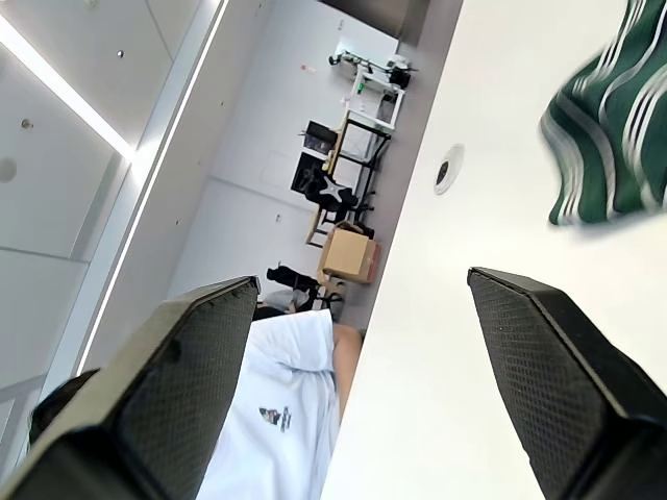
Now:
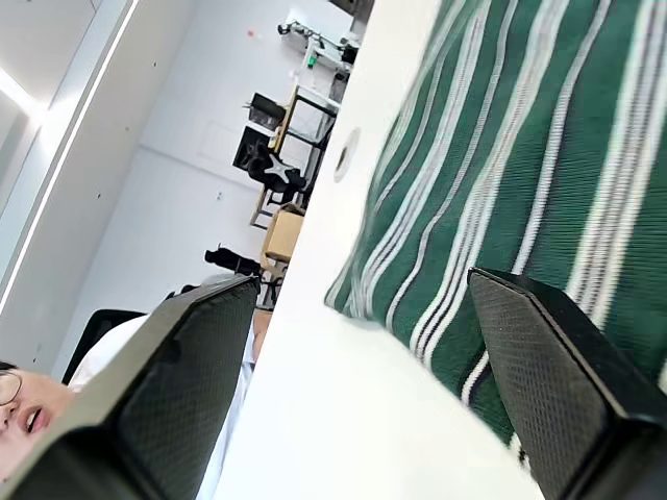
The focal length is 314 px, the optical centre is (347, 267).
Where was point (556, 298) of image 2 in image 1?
on the gripper
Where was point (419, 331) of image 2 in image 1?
hidden
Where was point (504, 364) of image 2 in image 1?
on the gripper
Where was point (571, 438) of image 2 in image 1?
on the gripper
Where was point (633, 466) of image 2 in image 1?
on the gripper
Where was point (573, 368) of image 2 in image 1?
on the gripper
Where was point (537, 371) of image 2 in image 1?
on the gripper
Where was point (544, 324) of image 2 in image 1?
on the gripper
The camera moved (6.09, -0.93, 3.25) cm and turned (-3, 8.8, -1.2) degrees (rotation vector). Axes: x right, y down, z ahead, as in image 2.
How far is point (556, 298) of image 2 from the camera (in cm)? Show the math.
In image 1: it moves with the camera, so can't triangulate
Depth ≈ 6.9 cm
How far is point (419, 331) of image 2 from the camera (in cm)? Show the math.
In image 1: hidden, so can't triangulate
Depth ≈ 14.9 cm
